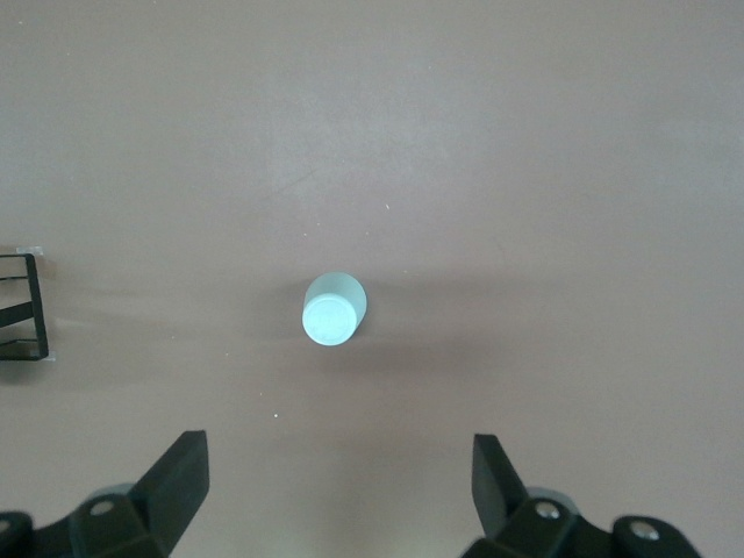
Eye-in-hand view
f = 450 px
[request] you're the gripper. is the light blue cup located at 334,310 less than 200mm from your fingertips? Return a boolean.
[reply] False
